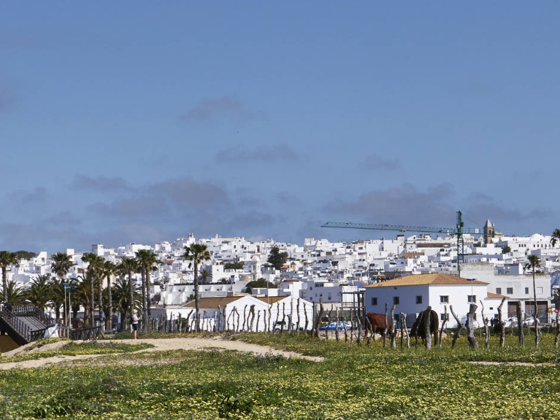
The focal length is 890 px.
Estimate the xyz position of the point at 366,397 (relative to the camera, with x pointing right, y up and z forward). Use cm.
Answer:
(250, -543, 2522)

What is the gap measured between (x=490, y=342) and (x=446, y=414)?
36904mm

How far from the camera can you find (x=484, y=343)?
55.8 m

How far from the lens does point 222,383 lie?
27.1m

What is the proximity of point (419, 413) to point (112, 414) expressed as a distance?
26.1 feet

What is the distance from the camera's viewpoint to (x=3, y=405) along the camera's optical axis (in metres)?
25.2

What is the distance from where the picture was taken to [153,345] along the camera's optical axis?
226ft

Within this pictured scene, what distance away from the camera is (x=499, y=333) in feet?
228

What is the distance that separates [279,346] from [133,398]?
36422 mm

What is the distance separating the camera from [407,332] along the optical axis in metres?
63.0

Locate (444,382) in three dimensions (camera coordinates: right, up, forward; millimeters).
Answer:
(5331, -5567, 28222)

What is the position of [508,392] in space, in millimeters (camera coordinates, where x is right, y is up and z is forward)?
(6534, -5216, 24922)

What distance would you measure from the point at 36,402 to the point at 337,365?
15.3 meters

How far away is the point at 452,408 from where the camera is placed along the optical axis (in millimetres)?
21844

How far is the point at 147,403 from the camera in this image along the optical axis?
24781 mm

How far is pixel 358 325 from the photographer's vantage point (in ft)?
241

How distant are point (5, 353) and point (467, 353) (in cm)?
4109
